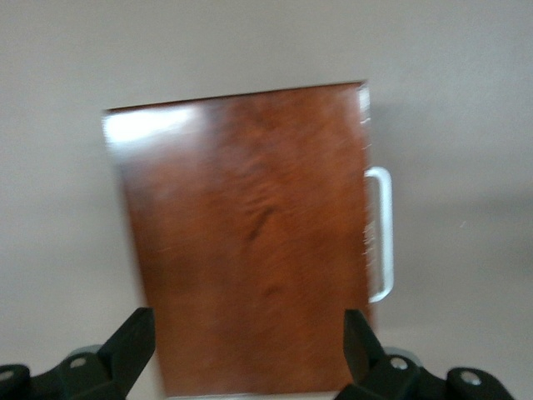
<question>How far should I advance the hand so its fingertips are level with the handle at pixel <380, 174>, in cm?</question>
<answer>The handle at pixel <380, 174>: 36.9cm.</answer>
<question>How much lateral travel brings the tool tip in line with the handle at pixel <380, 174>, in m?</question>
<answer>Probably 0.190m right.</answer>
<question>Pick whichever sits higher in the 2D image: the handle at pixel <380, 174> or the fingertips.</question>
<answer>The handle at pixel <380, 174> is higher in the 2D image.</answer>
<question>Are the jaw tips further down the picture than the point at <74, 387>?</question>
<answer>No.</answer>
